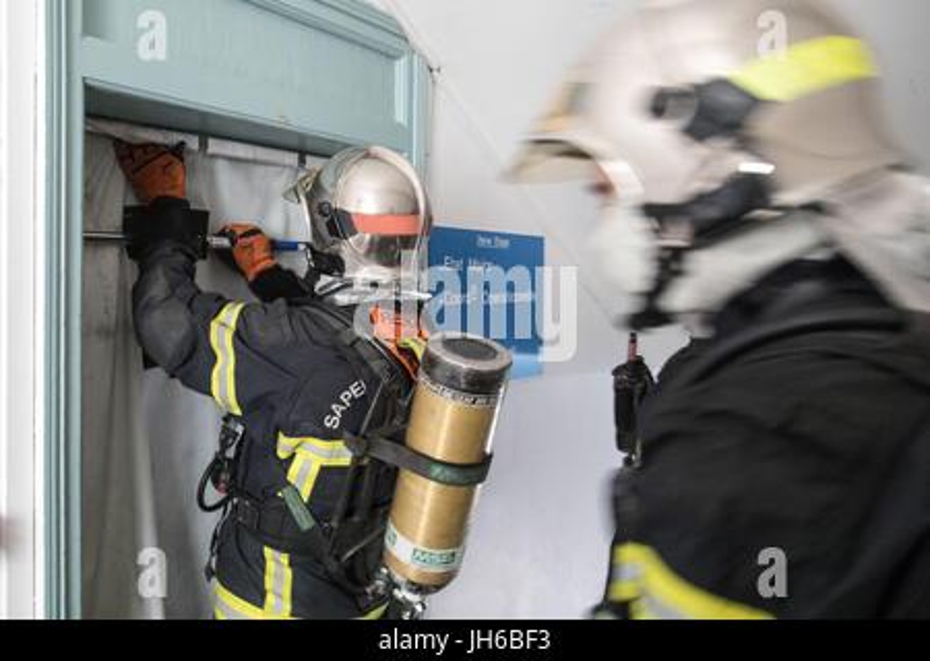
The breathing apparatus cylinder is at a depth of 6.0 feet.
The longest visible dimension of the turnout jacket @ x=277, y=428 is 2.4 feet.
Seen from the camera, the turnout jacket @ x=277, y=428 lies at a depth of 6.1 feet.
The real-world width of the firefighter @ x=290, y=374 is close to 1.7 feet.
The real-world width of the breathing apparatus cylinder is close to 0.5 feet.
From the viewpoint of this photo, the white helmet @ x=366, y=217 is 6.5 feet away.
